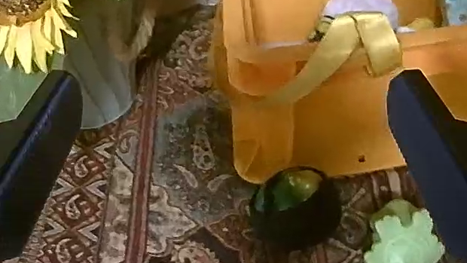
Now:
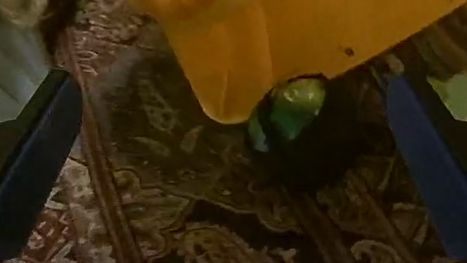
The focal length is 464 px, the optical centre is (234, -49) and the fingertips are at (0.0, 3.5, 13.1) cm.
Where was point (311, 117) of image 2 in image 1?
[299, 201]
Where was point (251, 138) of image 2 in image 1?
[255, 199]
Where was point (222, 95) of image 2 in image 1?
[251, 159]
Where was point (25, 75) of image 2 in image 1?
[113, 95]
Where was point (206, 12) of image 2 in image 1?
[254, 102]
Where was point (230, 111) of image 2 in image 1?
[252, 173]
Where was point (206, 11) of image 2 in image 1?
[254, 102]
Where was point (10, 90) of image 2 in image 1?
[99, 104]
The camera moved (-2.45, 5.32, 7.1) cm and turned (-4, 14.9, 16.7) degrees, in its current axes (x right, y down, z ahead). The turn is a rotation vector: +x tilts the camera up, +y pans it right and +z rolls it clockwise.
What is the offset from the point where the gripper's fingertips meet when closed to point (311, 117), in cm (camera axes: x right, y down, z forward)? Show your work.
In image 1: (299, 201)
Lens distortion: too large to triangulate
Estimated depth: about 21.3 cm
Right of the camera: about 3.7 cm
Down from the camera: about 8.0 cm
From the fingertips = (right, down, depth) - fingertips = (3.7, 8.0, 21.3) - (0.0, 3.5, 13.1) = (3.7, 4.5, 8.2) cm
Is that point where the fingertips would close? no
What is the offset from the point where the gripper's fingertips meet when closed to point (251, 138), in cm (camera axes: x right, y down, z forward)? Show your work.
In image 1: (255, 199)
Lens distortion: too large to triangulate
Estimated depth: about 22.9 cm
Right of the camera: about 0.9 cm
Down from the camera: about 9.7 cm
From the fingertips = (right, down, depth) - fingertips = (0.9, 9.7, 22.9) - (0.0, 3.5, 13.1) = (0.9, 6.2, 9.8) cm
Is that point where the fingertips would close? no
